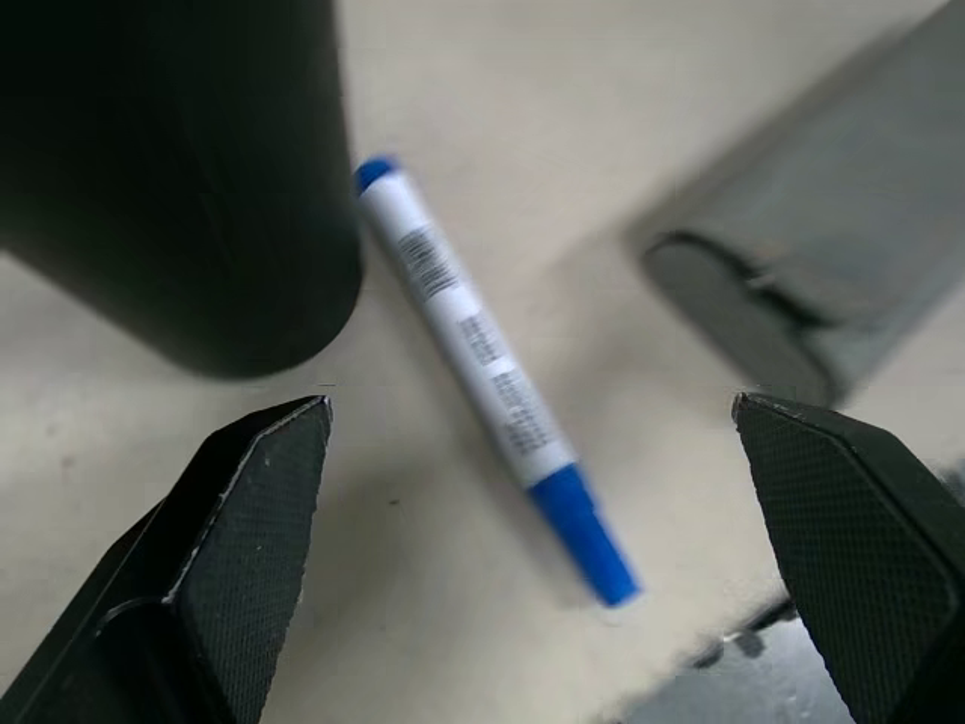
the blue-capped marker camera depth: 147 mm.
the blue-capped marker span across: 15 mm.
the blue-capped marker estimated length: 134 mm.
